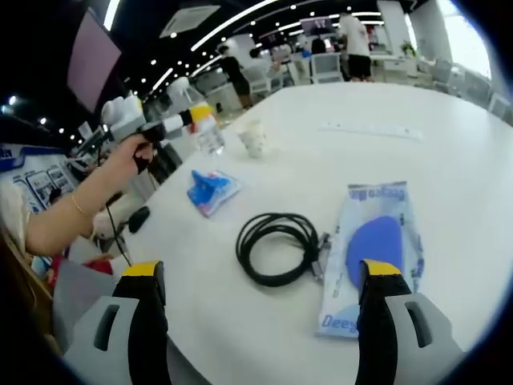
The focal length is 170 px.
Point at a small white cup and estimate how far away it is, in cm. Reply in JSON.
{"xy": [252, 135], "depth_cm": 38.2}
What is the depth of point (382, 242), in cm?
16.0
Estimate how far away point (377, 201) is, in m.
0.20
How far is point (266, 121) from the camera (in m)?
0.60
